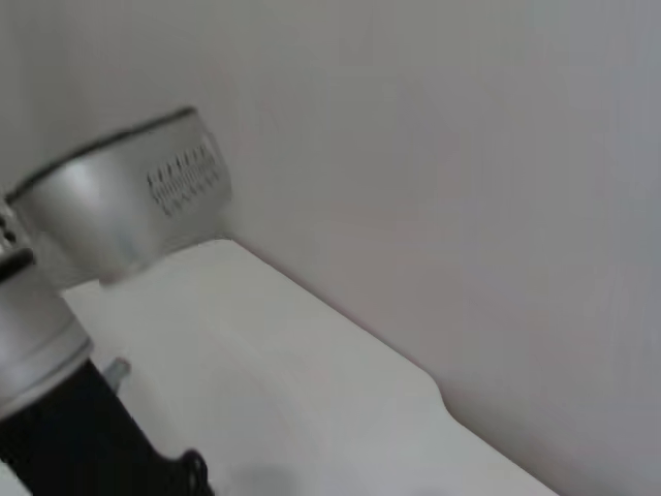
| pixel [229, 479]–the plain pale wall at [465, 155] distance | 284 mm. |
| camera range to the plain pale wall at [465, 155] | 437 mm. |
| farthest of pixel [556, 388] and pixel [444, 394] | Pixel [444, 394]. |
